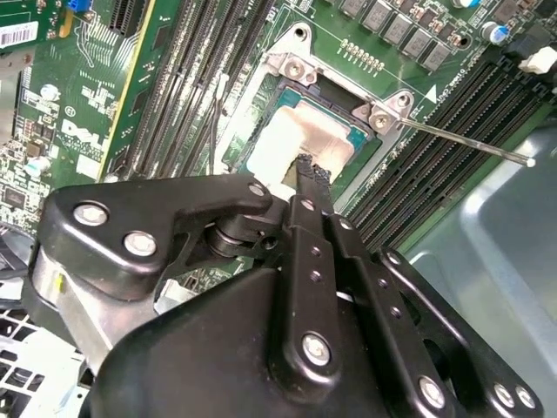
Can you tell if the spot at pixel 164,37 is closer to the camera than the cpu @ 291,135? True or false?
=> True
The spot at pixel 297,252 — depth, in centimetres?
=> I'd estimate 8.6 centimetres.
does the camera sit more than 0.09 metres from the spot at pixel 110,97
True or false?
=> True
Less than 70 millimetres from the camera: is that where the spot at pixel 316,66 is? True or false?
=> False
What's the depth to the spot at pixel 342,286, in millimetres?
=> It's roughly 102 millimetres from the lens.
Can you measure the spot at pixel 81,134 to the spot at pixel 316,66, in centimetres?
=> 12.6 centimetres or so.
